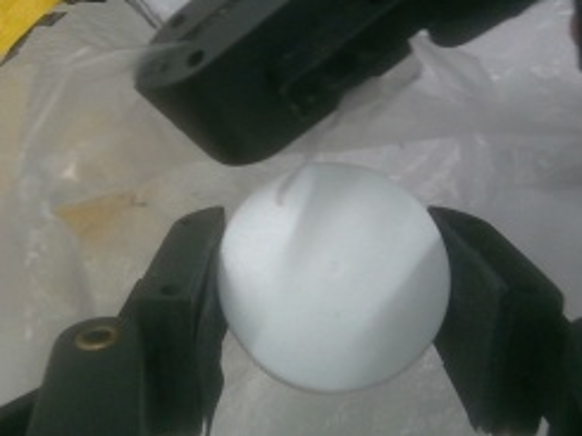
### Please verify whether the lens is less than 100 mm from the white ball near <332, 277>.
yes

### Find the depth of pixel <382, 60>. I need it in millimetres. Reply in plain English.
From the viewpoint of this photo, pixel <382, 60> is 79 mm away.

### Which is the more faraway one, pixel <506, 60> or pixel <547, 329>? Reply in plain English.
Looking at pixel <506, 60> and pixel <547, 329>, the one further back is pixel <506, 60>.

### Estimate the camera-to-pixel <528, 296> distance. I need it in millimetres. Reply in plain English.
Along the camera's viewing axis, pixel <528, 296> is 69 mm out.

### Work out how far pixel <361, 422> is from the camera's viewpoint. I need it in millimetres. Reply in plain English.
Pixel <361, 422> sits 178 mm from the camera.

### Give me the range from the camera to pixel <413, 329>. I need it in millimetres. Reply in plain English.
Pixel <413, 329> is at a depth of 74 mm.

